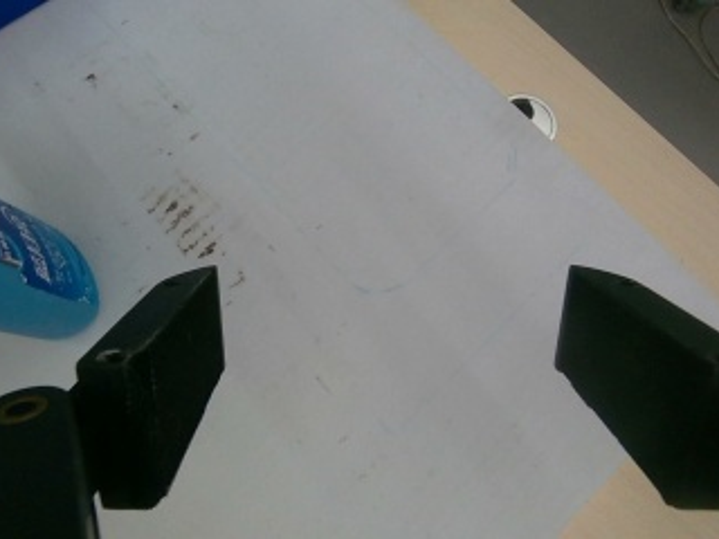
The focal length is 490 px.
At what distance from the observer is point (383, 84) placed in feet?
1.33

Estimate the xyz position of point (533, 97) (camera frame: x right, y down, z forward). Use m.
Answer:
(0.152, -0.151, 0.432)

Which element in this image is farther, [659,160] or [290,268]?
[659,160]

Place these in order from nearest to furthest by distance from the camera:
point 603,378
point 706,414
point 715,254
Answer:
1. point 706,414
2. point 603,378
3. point 715,254

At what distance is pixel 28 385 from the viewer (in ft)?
1.12

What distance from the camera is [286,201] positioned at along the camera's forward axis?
14.81 inches

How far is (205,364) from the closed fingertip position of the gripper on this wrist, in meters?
0.04

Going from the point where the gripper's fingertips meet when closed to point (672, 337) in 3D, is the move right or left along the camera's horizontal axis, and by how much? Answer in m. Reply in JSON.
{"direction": "right", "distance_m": 0.042}

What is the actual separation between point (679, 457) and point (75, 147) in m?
0.43

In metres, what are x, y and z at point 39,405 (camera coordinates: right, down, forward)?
(-0.044, 0.019, 0.065)

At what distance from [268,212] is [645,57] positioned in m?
1.24

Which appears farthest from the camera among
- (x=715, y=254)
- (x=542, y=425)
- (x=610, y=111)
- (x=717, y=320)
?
(x=610, y=111)

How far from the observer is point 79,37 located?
1.313 feet

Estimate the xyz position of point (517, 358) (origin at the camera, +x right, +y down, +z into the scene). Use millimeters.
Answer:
(114, 64, 357)

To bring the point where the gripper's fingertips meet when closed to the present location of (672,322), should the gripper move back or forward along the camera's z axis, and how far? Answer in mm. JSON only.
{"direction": "back", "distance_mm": 33}

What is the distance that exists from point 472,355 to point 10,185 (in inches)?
14.75

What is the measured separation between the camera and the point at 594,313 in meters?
0.09

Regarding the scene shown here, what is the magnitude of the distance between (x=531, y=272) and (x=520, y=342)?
0.05m

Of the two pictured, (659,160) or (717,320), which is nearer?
(717,320)

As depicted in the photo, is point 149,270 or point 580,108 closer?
point 149,270

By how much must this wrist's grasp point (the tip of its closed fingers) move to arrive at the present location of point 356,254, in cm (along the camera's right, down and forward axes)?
(-0.8, -1.7, 25.7)

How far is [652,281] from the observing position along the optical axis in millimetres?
379

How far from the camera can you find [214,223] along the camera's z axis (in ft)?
1.21

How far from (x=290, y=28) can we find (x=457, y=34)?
149 mm

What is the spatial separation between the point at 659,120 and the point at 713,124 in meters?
0.13

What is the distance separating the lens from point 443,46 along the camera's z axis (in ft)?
1.37

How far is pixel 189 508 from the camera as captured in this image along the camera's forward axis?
0.32 meters
